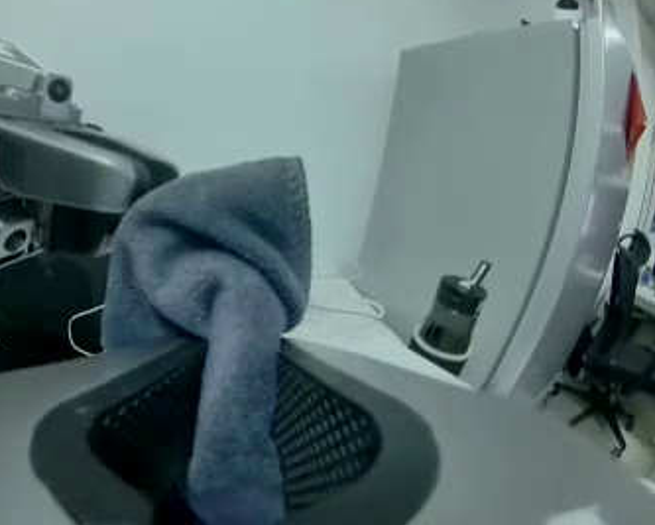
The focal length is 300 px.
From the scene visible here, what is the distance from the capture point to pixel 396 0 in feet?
2.559

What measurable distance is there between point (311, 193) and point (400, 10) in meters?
0.705

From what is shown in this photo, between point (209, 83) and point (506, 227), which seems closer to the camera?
point (506, 227)

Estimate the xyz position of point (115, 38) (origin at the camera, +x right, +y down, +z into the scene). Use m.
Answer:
(-0.586, -0.631, 0.543)

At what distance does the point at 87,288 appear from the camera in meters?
0.693

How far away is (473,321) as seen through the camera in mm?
439

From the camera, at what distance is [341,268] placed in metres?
1.086

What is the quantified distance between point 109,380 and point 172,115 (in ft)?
2.848

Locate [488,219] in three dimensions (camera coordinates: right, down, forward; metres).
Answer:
(0.338, -0.077, 0.613)

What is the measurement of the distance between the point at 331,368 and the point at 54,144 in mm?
139

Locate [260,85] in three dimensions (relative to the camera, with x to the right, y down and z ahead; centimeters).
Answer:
(-17.8, -51.6, 75.3)

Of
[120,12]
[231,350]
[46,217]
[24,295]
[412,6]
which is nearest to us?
[231,350]

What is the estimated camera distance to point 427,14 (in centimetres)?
83.4

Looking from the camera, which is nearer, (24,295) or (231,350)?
(231,350)

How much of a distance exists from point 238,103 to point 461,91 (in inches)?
23.58

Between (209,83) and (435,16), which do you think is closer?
(209,83)

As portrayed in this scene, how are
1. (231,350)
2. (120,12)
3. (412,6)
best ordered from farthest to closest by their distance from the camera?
(412,6) > (120,12) > (231,350)

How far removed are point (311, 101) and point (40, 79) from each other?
82.2 centimetres

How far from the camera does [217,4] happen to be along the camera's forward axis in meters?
0.609

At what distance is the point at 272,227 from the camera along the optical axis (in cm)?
9.4

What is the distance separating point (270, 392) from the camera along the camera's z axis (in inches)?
3.92

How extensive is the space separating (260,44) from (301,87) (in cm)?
18.3

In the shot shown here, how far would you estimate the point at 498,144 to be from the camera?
57.3 cm
